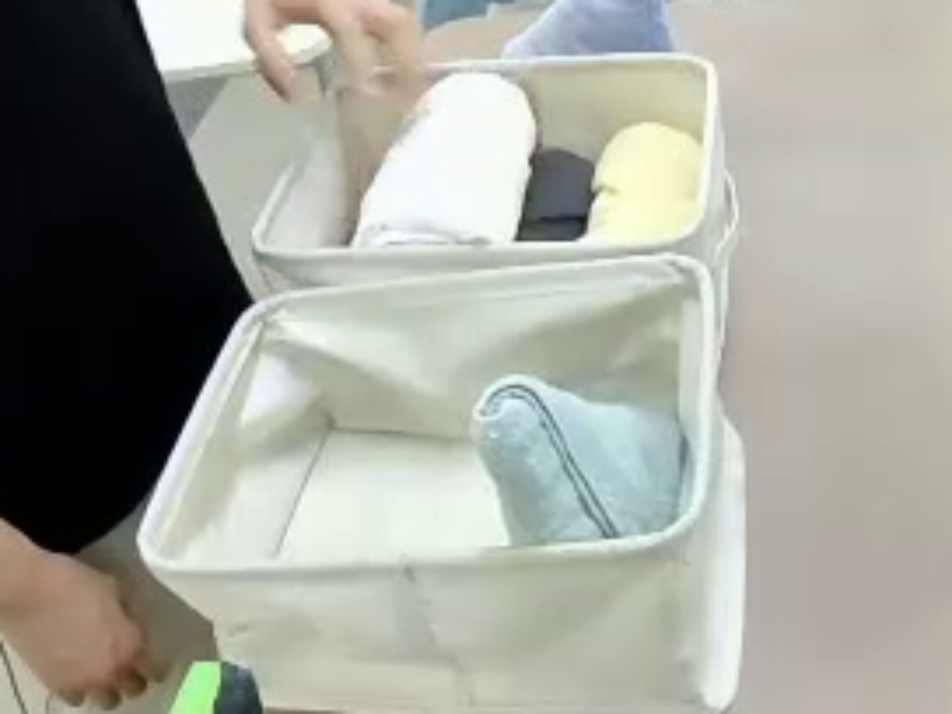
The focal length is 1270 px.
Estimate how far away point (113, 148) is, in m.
0.783
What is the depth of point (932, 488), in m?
0.719
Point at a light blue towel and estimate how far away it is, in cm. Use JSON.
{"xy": [589, 470], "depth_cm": 55.5}
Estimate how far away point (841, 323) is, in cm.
83.7
